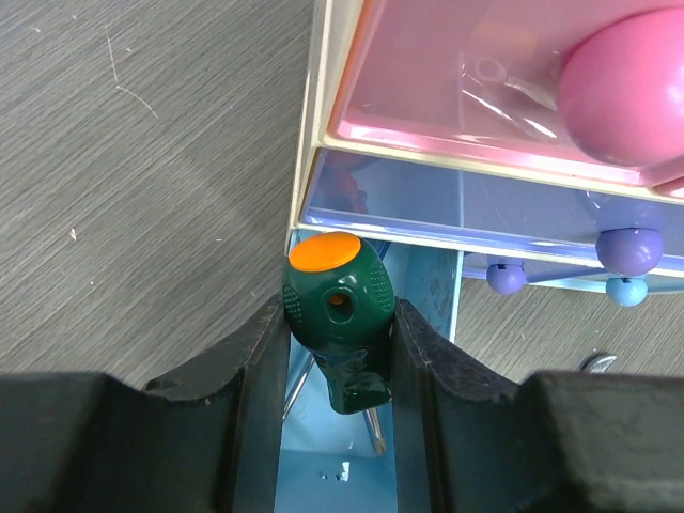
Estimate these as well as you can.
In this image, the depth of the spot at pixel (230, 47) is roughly 25.2 centimeters.
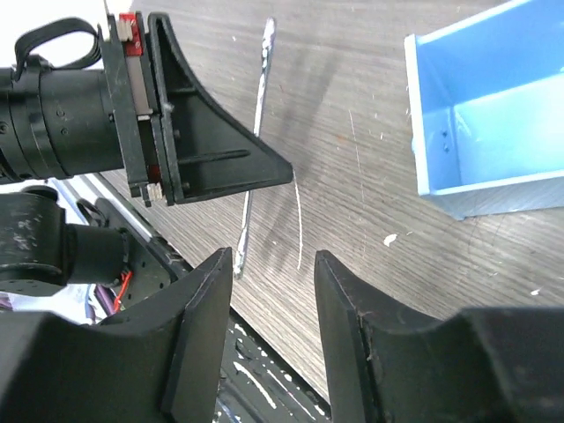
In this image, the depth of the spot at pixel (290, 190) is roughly 27.6 centimeters.
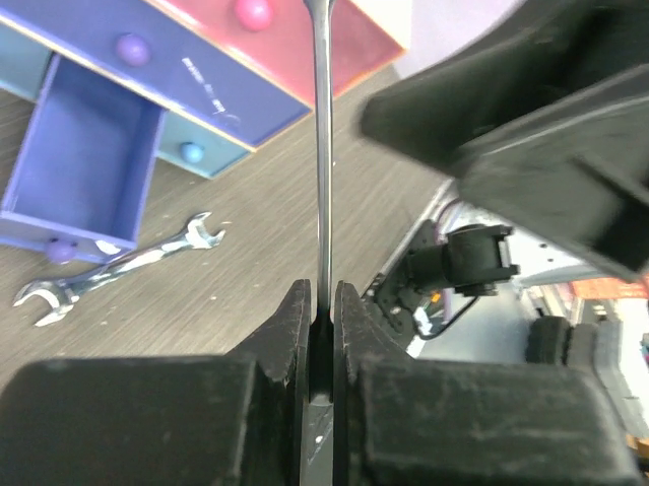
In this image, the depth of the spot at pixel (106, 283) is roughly 31.3 centimeters.
